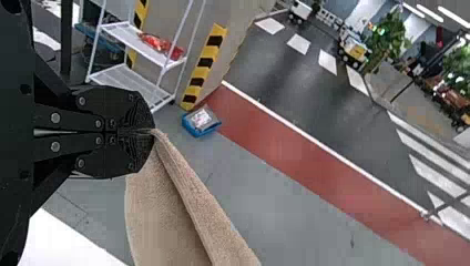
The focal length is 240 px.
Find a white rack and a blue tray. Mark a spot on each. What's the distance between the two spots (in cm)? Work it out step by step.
White rack: at (130, 37), depth ≈ 172.6 cm
Blue tray: at (201, 130), depth ≈ 198.0 cm
Gap across the image ≈ 82.6 cm
Depth gap = 198.0 - 172.6 = 25.4 cm
Total distance = sqrt(gap across the image^2 + depth gap^2) = sqrt(82.6^2 + 25.4^2) = 86.4 cm
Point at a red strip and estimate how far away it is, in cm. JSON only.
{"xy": [316, 171], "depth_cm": 243.8}
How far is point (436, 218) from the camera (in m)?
2.82
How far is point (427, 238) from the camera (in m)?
2.44
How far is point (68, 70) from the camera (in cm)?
179.5
